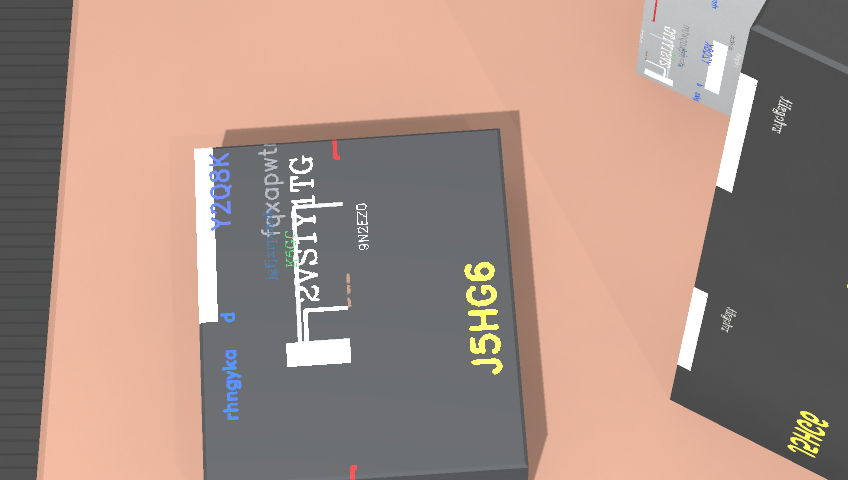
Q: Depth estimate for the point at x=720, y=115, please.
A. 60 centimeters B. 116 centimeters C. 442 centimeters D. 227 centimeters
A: A
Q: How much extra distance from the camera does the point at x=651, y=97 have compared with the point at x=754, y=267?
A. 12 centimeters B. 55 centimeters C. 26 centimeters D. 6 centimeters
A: A
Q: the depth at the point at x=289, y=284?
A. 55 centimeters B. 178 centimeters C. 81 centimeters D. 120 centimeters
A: A
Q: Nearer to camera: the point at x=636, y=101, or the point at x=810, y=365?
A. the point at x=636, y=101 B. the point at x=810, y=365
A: B
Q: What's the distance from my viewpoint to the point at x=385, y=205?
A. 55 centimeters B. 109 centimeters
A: A
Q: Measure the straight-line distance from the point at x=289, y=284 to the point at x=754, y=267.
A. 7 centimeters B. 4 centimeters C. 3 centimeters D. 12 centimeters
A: D
